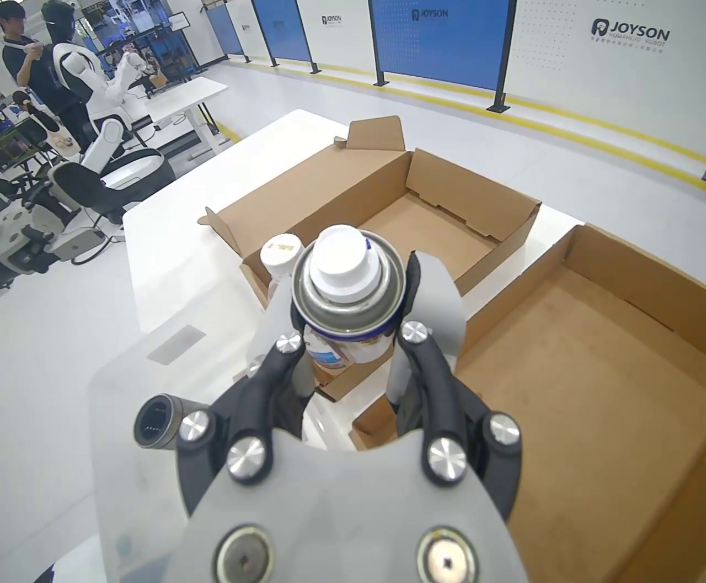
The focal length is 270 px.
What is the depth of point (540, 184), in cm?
150.3
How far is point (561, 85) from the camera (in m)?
1.69
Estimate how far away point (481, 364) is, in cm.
27.5
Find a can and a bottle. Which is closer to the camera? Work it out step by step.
Can: at (349, 280), depth ≈ 8.9 cm
Bottle: at (283, 249), depth ≈ 18.0 cm
Comparison: 8.9 < 18.0
Answer: can
